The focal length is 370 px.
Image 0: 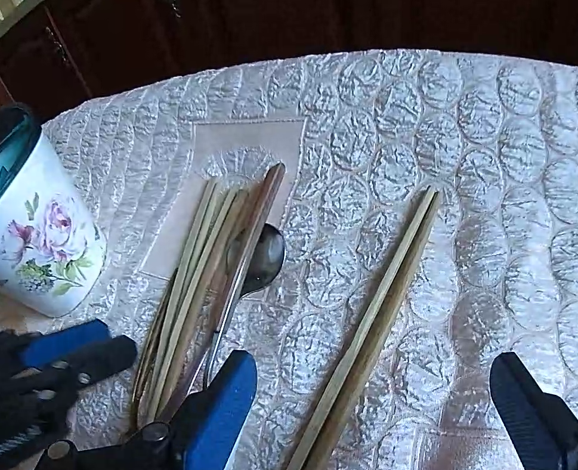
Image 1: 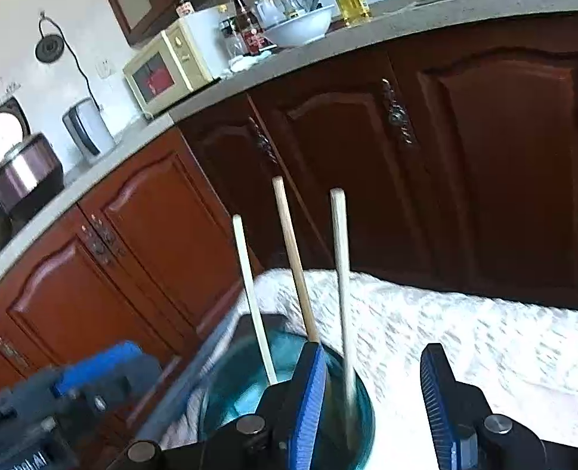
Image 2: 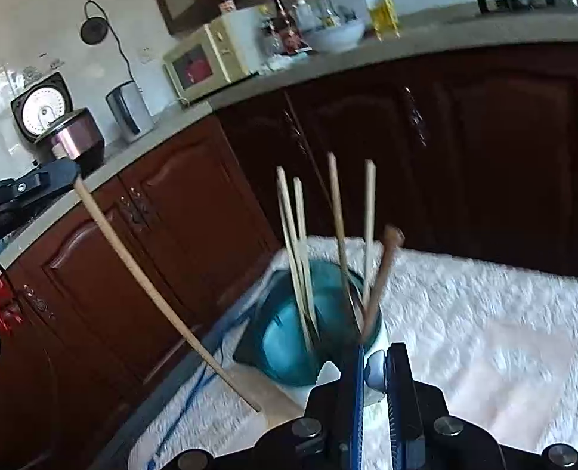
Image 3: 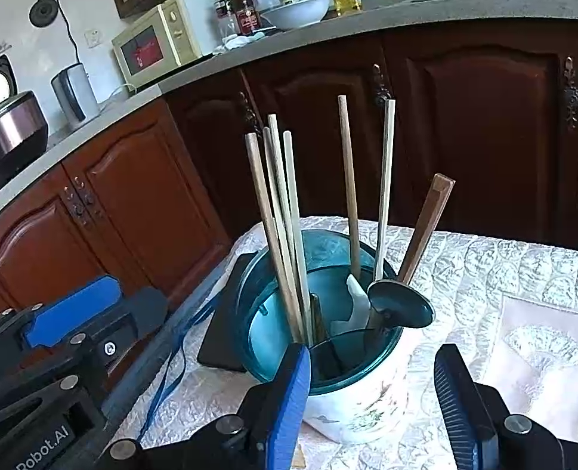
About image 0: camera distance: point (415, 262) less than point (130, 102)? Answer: Yes
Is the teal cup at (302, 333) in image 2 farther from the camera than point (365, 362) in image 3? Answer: Yes
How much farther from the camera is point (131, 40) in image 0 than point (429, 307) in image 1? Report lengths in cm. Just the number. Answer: 45.4
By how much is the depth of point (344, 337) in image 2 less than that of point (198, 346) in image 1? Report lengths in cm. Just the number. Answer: 95.6
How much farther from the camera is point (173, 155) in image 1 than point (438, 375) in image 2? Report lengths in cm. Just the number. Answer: 84.7
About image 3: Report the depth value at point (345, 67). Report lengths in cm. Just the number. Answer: 76.5
